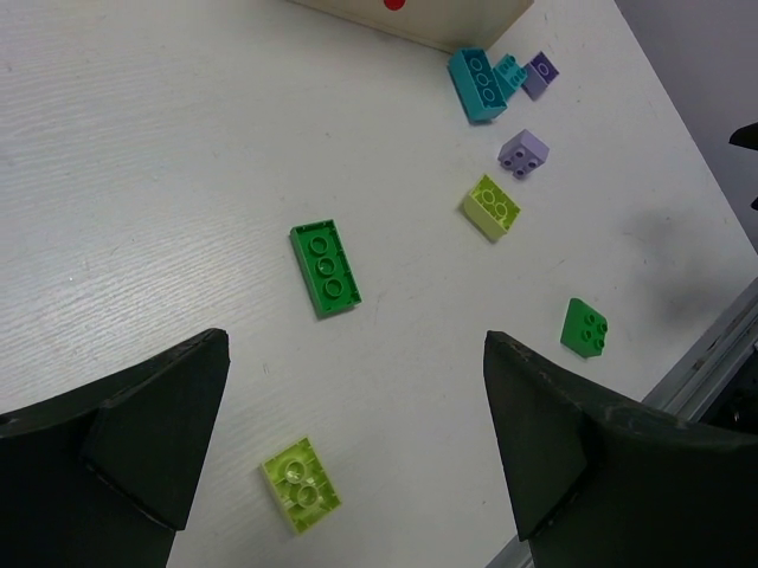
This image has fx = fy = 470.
[request] The lime brick located at column 303, row 491 stays where it is. Does the lilac brick located at column 525, row 153 need to be moved left or right to reach it?
A. right B. left
[reply] B
[request] Quick check: is the lime brick located at column 303, row 491 more than 0.68 in wide?
A. Yes B. No
[reply] A
[request] Compared with the lilac brick located at column 525, row 153, is the dark green brick located at column 320, row 251 on the right or the left in the picture?
A. left B. right
[reply] A
[request] So to get the lime brick located at column 303, row 491 to the lilac brick located at column 525, row 153, are we moving it closer to the camera or farther from the camera?
A. farther B. closer
[reply] A
[request] Tell me whether the lime brick located at column 303, row 491 needs to go down or up in the image to reach the lilac brick located at column 525, row 153.
A. down B. up
[reply] B
[request] Compared to the lilac brick located at column 525, row 153, which way vertically is the dark green brick located at column 320, row 251 in the image, down or up?
A. up B. down
[reply] B
